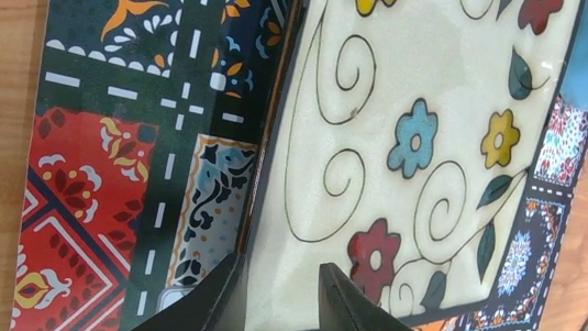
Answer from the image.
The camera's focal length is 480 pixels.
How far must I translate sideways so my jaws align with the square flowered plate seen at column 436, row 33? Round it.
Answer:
Right by 7 cm.
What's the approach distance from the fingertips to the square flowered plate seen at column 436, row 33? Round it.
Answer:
Approx. 11 cm.
